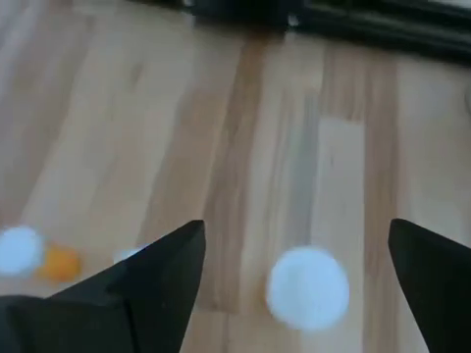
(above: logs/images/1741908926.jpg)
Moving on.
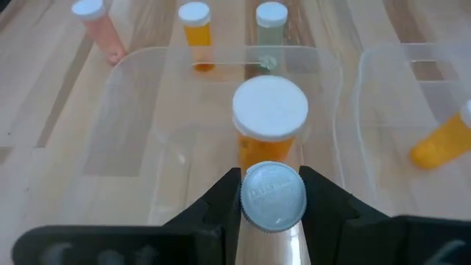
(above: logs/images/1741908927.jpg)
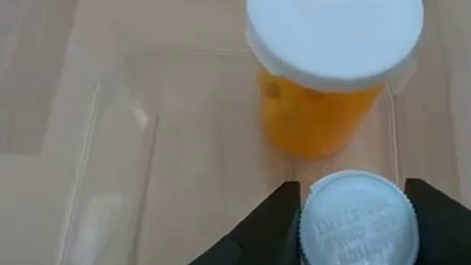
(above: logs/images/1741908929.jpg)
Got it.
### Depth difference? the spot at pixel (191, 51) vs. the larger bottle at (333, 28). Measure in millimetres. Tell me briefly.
Roughly 83 millimetres.

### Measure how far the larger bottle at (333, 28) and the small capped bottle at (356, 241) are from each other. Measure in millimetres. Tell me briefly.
I'd say 50 millimetres.

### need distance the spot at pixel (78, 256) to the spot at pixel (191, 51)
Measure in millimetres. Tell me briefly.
Just about 89 millimetres.

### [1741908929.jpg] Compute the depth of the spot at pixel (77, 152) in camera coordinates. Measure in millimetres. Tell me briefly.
The depth is 170 millimetres.

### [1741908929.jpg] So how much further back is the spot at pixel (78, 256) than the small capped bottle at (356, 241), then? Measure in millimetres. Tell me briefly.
The spot at pixel (78, 256) is farther by 70 millimetres.

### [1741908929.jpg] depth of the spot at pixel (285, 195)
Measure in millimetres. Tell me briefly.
Somewhere near 94 millimetres.

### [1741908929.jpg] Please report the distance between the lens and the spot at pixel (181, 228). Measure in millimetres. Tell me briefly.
It's about 157 millimetres away.

